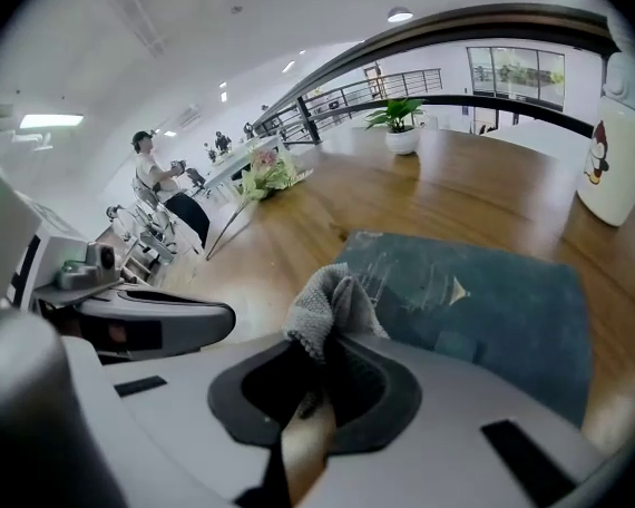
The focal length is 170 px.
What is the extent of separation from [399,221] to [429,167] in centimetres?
12.6

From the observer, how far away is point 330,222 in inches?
8.52

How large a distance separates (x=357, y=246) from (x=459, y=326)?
0.334 feet

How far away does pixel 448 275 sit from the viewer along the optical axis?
10.1 centimetres

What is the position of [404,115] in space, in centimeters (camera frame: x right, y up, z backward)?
(14.2, 22.2, -20.4)

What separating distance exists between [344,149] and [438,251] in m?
0.373

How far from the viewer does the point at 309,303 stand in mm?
100

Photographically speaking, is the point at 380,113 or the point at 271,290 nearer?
the point at 271,290

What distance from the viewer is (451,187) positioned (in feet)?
0.542

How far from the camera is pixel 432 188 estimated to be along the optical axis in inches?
6.99

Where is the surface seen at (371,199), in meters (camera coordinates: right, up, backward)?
(0.072, 0.071, -0.211)

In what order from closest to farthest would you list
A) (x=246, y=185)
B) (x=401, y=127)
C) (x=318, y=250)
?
(x=318, y=250), (x=401, y=127), (x=246, y=185)

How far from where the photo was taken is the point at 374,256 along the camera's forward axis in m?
0.138

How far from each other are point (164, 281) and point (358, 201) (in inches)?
138.07

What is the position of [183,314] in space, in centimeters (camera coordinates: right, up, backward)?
(-8.0, -3.7, -8.3)

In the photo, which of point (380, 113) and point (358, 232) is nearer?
point (358, 232)

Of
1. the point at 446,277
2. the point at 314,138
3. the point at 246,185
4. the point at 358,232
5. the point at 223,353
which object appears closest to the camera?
the point at 223,353

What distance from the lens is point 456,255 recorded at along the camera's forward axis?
0.106m

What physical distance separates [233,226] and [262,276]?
210 mm

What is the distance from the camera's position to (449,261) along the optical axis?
106 millimetres

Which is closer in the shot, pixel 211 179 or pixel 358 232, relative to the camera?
pixel 358 232

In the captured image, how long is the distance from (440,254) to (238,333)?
0.667 feet

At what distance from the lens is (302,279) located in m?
0.175
